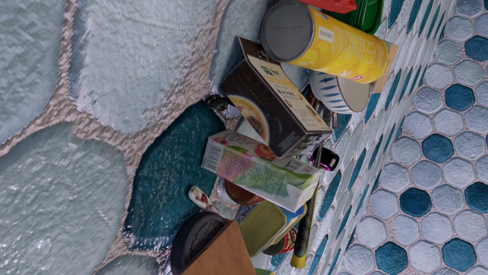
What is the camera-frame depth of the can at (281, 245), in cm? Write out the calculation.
Edge pixels: (265, 254), (296, 229)
Actual span parallel to the image plane: about 7.5 cm
Span in the image = sqrt((296 - 265)^2 + (254 - 229)^2) = 40 px
Focal length: about 480 px
Depth = focal length * actual span / span in the image = 480 * 7.5 / 40 = 90.0 cm
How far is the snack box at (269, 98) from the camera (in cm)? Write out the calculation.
Edge pixels: (238, 38), (326, 137)
Actual span parallel to the image plane: about 14.8 cm
Span in the image = sqrt((326 - 238)^2 + (137 - 38)^2) = 132 px
Depth = focal length * actual span / span in the image = 480 * 14.8 / 132 = 53.8 cm
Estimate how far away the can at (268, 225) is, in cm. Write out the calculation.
Edge pixels: (251, 257), (305, 203)
Actual span parallel to the image plane: about 11.6 cm
Span in the image = sqrt((305 - 251)^2 + (257 - 203)^2) = 76 px
Depth = focal length * actual span / span in the image = 480 * 11.6 / 76 = 73.3 cm
